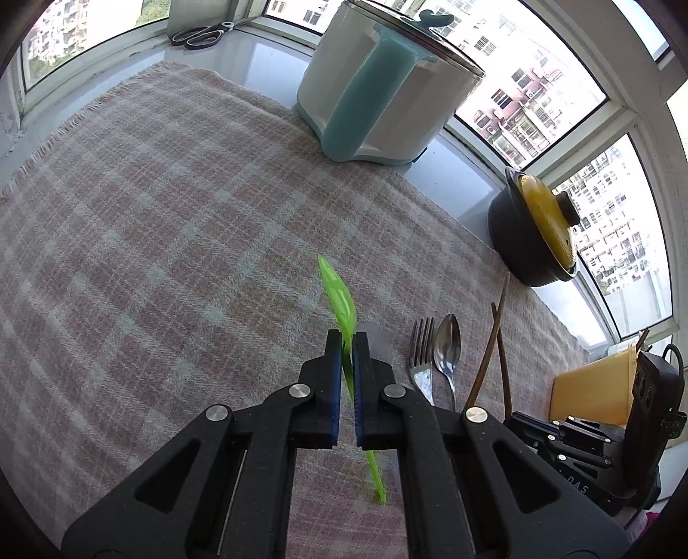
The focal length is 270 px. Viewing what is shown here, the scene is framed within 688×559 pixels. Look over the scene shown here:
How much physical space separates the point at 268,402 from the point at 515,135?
0.56 meters

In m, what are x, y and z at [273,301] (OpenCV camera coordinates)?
(-0.046, 0.019, 0.169)

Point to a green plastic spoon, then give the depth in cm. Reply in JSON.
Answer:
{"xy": [339, 296], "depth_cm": 12.9}

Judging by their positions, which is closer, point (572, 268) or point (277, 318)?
point (277, 318)

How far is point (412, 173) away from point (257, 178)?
187 mm

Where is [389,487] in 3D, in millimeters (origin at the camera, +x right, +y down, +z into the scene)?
(33, 158, 143)

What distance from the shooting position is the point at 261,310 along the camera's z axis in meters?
0.16

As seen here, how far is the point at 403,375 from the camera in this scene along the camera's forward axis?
0.610 feet

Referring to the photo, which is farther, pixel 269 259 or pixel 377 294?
pixel 377 294

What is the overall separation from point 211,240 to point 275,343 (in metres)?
0.08

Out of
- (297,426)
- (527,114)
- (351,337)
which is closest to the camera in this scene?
(297,426)

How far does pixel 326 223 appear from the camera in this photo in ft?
0.69

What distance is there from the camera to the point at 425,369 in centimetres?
19.4

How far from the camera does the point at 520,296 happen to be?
0.30 meters

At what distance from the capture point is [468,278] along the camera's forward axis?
26.0 centimetres

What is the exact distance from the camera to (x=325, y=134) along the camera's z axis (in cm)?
19.6

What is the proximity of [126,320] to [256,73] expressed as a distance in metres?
0.33

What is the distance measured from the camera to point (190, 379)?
12.7cm
